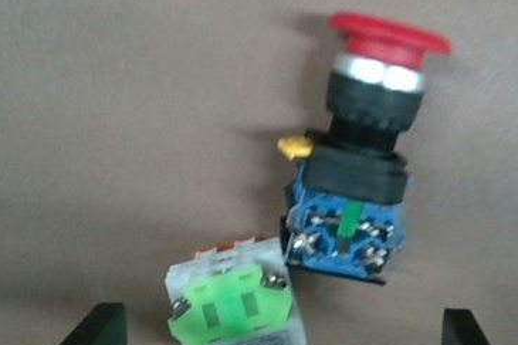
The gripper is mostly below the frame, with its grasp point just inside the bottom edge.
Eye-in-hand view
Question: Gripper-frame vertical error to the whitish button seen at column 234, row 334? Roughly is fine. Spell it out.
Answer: up three millimetres

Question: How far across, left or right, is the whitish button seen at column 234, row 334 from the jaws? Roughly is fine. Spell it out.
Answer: left fifteen millimetres

